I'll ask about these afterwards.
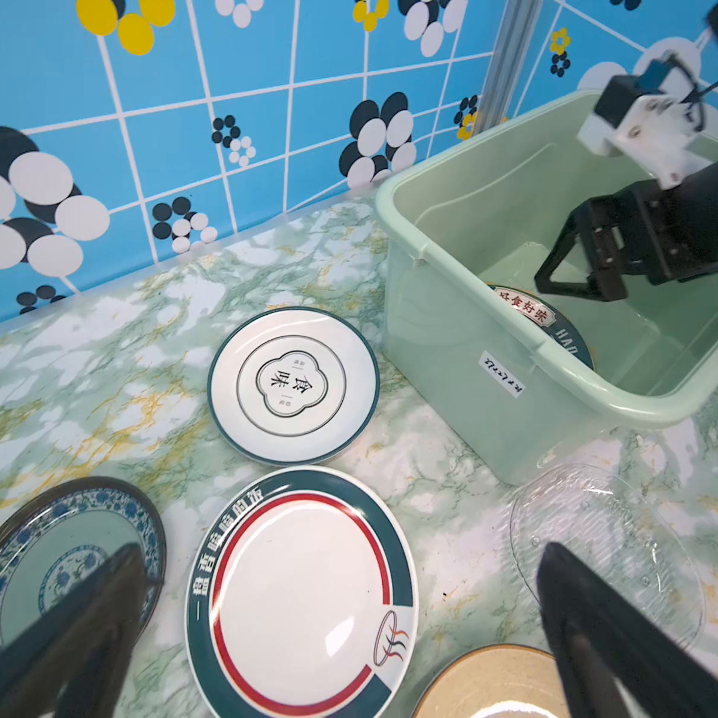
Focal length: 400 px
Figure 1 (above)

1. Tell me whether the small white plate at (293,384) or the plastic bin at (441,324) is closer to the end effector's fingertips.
the plastic bin
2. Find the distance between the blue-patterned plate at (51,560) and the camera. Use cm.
about 33 centimetres
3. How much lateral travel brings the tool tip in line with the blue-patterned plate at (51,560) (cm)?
left 24 centimetres
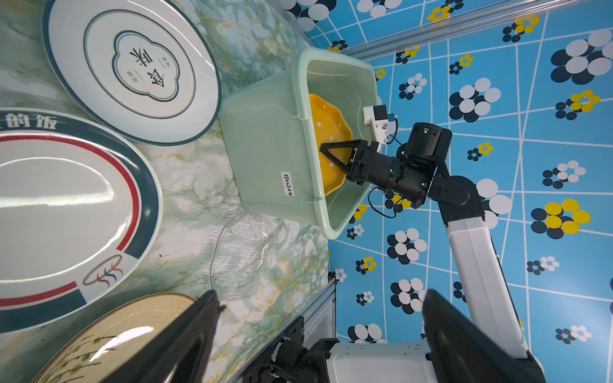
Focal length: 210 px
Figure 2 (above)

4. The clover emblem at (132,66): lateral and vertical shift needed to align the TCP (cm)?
left 23 centimetres, up 8 centimetres
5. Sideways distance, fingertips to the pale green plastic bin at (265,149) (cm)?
left 8 centimetres
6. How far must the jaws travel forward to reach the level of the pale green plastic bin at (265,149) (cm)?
about 24 centimetres
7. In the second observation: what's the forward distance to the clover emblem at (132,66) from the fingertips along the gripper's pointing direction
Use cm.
about 23 centimetres
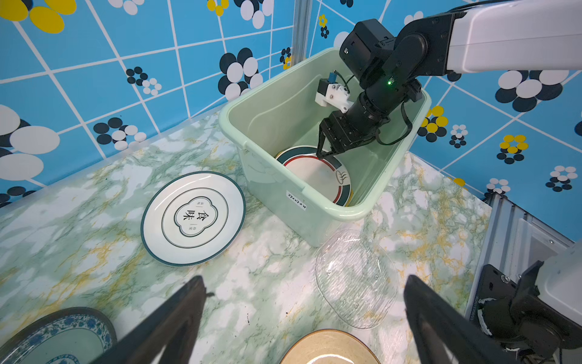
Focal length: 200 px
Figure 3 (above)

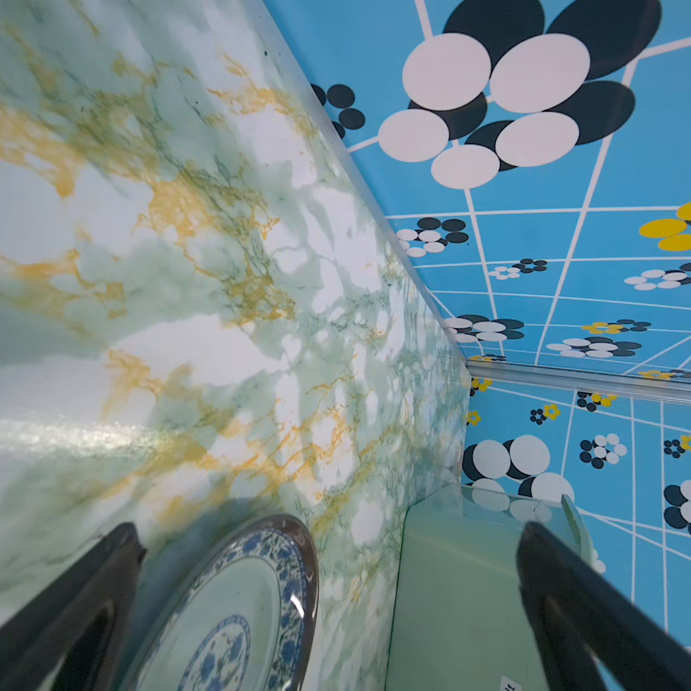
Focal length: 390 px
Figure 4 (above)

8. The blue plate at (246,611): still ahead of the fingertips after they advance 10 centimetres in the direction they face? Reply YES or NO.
NO
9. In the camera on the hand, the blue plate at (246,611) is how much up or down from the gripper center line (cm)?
down 14 centimetres
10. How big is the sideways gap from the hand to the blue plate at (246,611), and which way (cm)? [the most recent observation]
left 4 centimetres
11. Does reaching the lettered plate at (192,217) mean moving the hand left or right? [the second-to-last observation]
left
